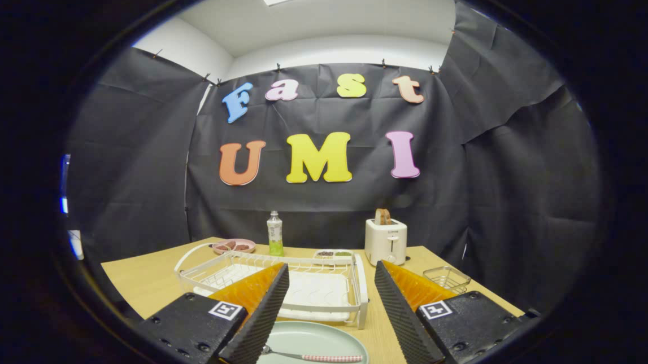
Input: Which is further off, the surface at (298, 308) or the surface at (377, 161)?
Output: The surface at (377, 161)
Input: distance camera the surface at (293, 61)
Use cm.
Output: About 111.7 cm
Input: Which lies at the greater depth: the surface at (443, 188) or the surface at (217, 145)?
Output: The surface at (217, 145)
